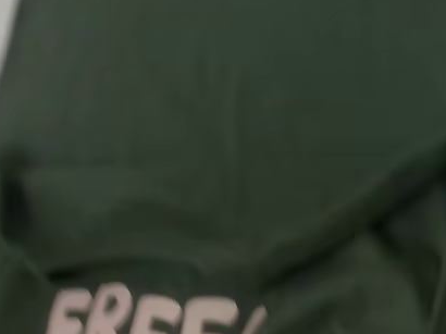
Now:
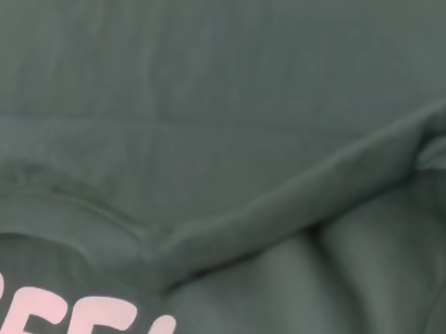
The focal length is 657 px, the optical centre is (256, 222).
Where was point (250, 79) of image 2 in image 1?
[306, 142]
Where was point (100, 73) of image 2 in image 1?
[185, 148]
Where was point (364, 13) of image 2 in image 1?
[395, 78]
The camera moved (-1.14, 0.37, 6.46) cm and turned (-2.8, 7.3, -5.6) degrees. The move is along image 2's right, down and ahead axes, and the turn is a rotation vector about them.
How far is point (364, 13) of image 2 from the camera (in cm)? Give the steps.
In image 1: (395, 78)
Lens distortion: small
Corrected for the turn = (395, 78) rotated by (2.8, -7.3, 5.6) degrees = (325, 57)
Disparity in y = 57 − 13 = 44 px
Pixels from centre = 57 − 222 = -165 px
Depth = (focal length × move down − pixels from centre × move ahead) / disparity = (657 × 0.37 − (-165) × 6.46) / 44 = (243.09 − (-1065.9)) / 44 = 1308.99 / 44 = 29.7 cm
